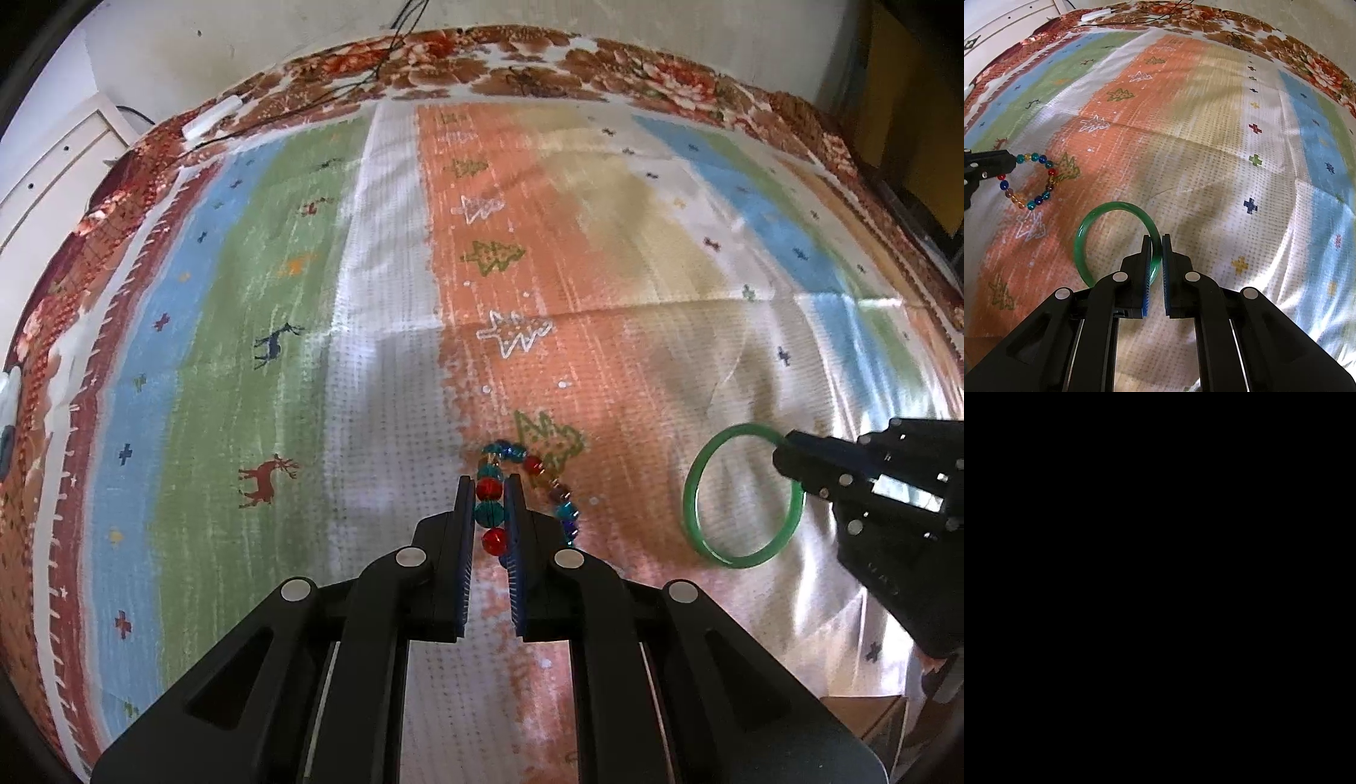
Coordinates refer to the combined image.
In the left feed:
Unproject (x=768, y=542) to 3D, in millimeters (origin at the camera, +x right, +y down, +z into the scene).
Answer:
(149, 76, 145)

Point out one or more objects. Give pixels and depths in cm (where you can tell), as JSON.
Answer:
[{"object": "bangle", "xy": [699, 501]}, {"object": "striped patterned cloth", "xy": [374, 375], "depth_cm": 18.7}, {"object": "white strip", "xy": [214, 118]}]

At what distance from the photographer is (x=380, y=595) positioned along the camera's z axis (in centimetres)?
6.3

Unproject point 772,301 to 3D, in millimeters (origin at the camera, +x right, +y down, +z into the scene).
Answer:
(226, -77, 223)

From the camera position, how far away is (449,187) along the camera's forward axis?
277mm

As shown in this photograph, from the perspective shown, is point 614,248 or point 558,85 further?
point 558,85

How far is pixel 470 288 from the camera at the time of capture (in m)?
0.219

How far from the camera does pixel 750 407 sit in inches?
7.18

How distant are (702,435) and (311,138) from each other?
0.521 meters

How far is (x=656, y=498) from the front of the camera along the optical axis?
0.529ft

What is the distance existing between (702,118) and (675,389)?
0.674 m

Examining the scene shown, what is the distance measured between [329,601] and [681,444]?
174 millimetres

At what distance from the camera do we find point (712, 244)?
0.825ft

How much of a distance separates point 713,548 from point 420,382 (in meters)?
0.171

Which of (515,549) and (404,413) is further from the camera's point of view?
(404,413)

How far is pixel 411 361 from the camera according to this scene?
192 millimetres

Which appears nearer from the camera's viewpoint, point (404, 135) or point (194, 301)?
point (194, 301)

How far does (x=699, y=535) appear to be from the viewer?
5.80 inches
